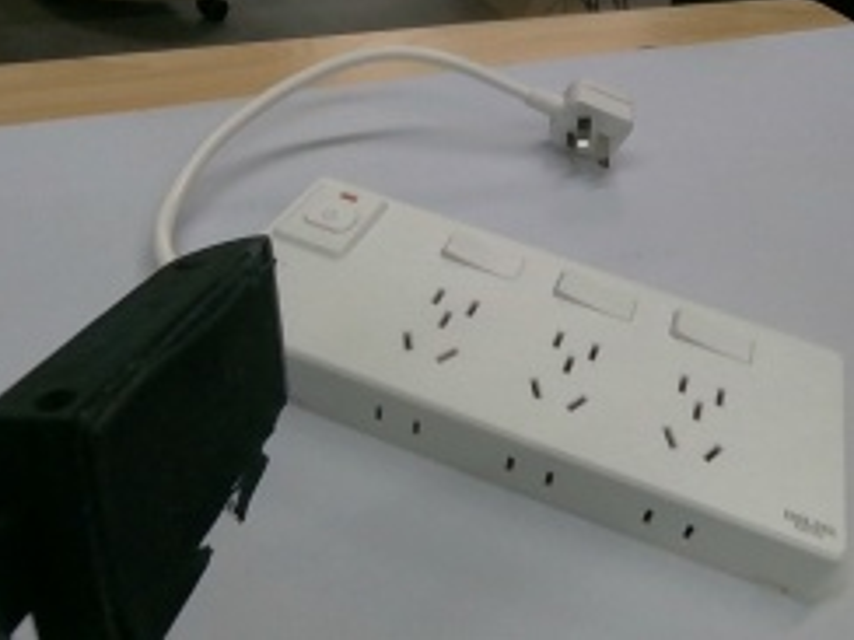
Input: For someone being photographed and looking back at this camera, is the plug at <586, 113> on their left or right?
Output: left
Input: Suppose a depth sensor's output is colored so far things are bright and near things are dark. Which of the plug at <586, 113> or the white power strip at <596, 393> shows up darker?
Output: the white power strip
Input: Suppose a leash fixed at the camera lets a toy go as far as the white power strip at <596, 393> at most. Could the toy get to the plug at <586, 113>?
Output: no
Input: If you rotated this photo by 180 degrees, would the white power strip at <596, 393> be the lower of the two, compared with the plug at <586, 113>?
Output: no
